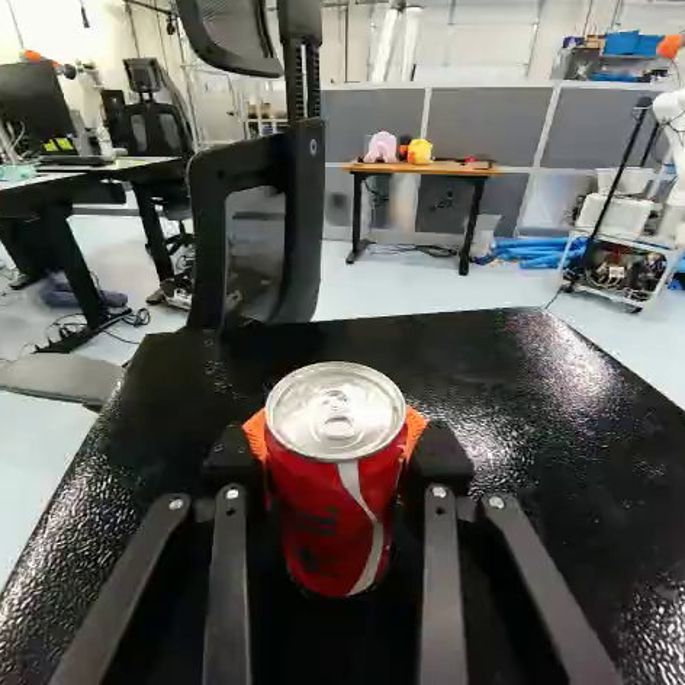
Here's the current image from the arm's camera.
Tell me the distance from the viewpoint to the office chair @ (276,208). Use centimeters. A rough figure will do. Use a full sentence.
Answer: The office chair @ (276,208) sits 54 centimeters from the camera.
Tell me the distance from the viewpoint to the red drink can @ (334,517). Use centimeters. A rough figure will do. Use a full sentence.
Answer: The red drink can @ (334,517) sits 14 centimeters from the camera.
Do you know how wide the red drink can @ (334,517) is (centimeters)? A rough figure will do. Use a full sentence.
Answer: Edge to edge, the red drink can @ (334,517) spans 5 centimeters.
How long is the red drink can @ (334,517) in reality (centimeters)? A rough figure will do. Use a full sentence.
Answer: Along its longest axis, the red drink can @ (334,517) measures 11 centimeters.
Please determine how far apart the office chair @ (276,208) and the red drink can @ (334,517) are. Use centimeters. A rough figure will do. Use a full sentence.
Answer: distance from the office chair @ (276,208) to the red drink can @ (334,517) is roughly 50 centimeters
